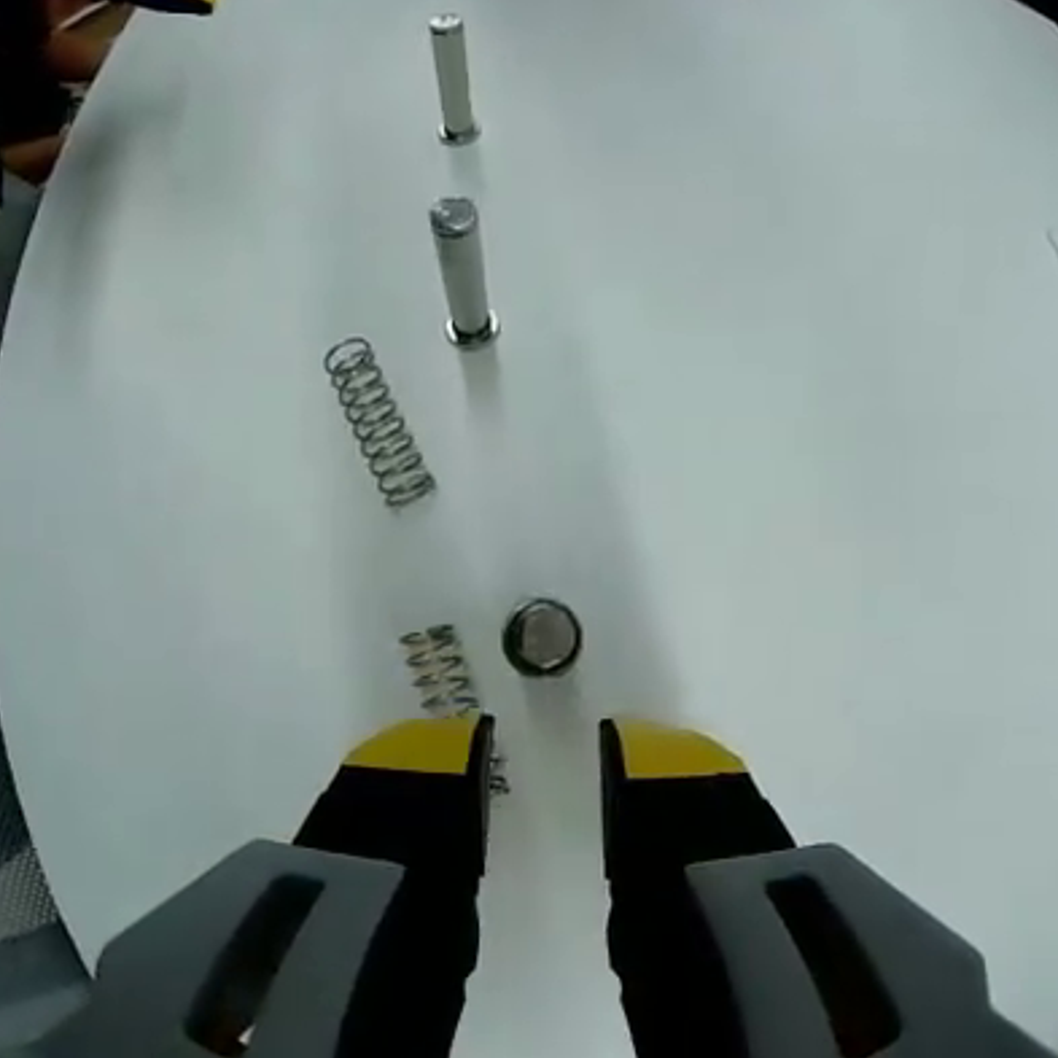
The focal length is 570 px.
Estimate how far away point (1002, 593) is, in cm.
15.9
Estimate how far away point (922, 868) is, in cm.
13.2
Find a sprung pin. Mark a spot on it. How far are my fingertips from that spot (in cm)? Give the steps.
Where the fingertips would meet: pixel (550, 732), depth ≈ 12.5 cm
Sprung pin: pixel (542, 639), depth ≈ 15.6 cm
Forward = object depth - fingertip depth = 15.6 - 12.5 = 3.1 cm
Right of the fingertips ≈ -0.2 cm
Down from the fingertips ≈ -1.5 cm
Distance = sqrt(forward^2 + right^2 + down^2) = sqrt(3.1^2 + (-0.2)^2 + (-1.5)^2) = 3.4 cm
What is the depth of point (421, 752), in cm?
9.0
